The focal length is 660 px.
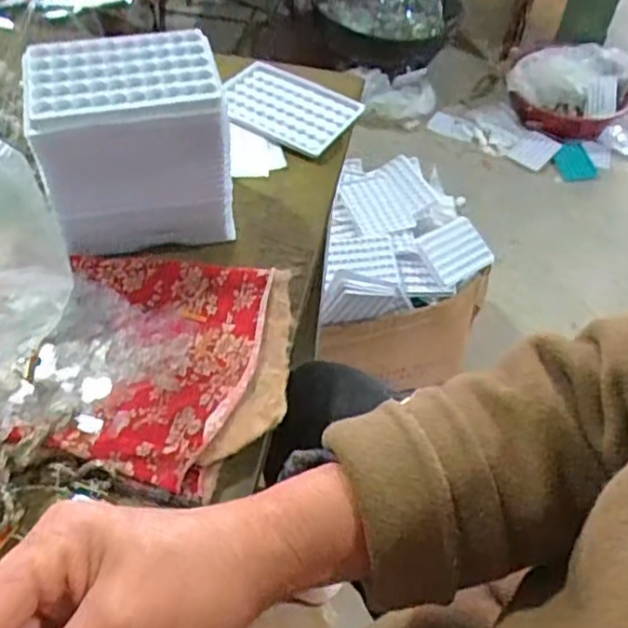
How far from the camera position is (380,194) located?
1100 mm

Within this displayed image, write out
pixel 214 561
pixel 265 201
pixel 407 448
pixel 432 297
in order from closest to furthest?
pixel 214 561 → pixel 407 448 → pixel 265 201 → pixel 432 297

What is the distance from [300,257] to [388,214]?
58.3 cm

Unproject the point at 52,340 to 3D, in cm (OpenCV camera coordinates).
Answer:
(-17.2, 1.7, 43.4)

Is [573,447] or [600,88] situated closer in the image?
[573,447]

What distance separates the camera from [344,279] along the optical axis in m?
0.971

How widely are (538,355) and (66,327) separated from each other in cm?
29.6

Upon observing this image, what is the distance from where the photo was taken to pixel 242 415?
1.377ft

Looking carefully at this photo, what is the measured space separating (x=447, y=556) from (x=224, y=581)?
0.097 meters

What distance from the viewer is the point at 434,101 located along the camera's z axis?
1.899 m

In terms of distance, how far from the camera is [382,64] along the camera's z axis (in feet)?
6.498

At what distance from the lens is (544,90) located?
171.7cm

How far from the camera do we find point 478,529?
0.283 metres

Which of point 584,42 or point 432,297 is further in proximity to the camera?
point 584,42

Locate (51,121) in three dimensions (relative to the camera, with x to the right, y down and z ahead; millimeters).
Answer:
(-163, -120, 410)

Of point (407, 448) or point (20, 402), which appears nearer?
point (407, 448)

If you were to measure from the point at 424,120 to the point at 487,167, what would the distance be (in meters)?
0.244

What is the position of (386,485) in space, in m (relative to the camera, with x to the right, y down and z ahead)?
(0.030, 0.072, 0.277)

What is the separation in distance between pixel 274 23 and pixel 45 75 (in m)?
1.677

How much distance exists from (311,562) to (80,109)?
30.7cm

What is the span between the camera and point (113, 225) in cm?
49.4

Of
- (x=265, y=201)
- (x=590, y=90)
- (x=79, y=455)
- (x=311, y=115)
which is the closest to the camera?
(x=79, y=455)

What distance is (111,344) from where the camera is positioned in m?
0.443
